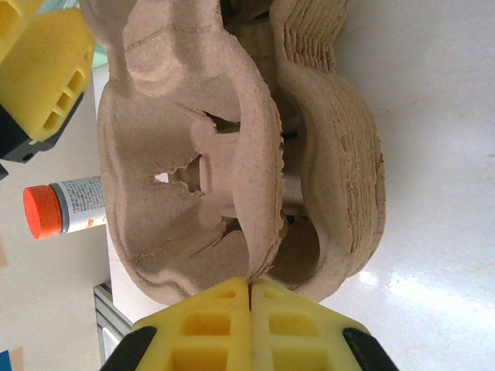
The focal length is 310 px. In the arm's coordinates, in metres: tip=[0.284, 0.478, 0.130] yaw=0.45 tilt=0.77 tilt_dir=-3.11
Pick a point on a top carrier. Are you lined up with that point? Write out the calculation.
Top carrier: at (193, 154)
Spot straight below the gripper: (306, 261)
Error right in the image ≈ -0.077 m
Error up in the image ≈ 0.037 m
Image right, in the arm's axes = (cos(yaw), sin(yaw)) = (cos(0.45), sin(0.45)) = (0.900, 0.435)
Image up, in the arm's axes = (-sin(yaw), cos(yaw)) = (-0.435, 0.900)
Move = error right * image right + error up * image up = -0.077 * (0.900, 0.435) + 0.037 * (-0.435, 0.900) = (-0.085, 0.000) m
New position = tip + move = (0.284, 0.478) + (-0.085, 0.000) = (0.199, 0.478) m
Distance to move = sqrt((-0.085)^2 + 0.000^2) = 0.085 m
Lined up (within 0.02 m)? 0.085 >= 0.02, so no
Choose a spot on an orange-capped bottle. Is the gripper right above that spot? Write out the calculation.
Orange-capped bottle: at (63, 209)
Spot straight below the gripper: (306, 261)
Error right in the image ≈ -0.258 m
Error up in the image ≈ -0.024 m (measured parallel to the ground, though from here the point appears above the landing spot)
Image right, in the arm's axes = (cos(yaw), sin(yaw)) = (cos(0.45), sin(0.45)) = (0.900, 0.435)
Image up, in the arm's axes = (-sin(yaw), cos(yaw)) = (-0.435, 0.900)
Move = error right * image right + error up * image up = -0.258 * (0.900, 0.435) + (-0.024) * (-0.435, 0.900) = (-0.222, -0.134) m
New position = tip + move = (0.284, 0.478) + (-0.222, -0.134) = (0.062, 0.344) m
Distance to move = sqrt((-0.222)^2 + (-0.134)^2) = 0.259 m
Lined up (within 0.02 m)? 0.259 >= 0.02, so no
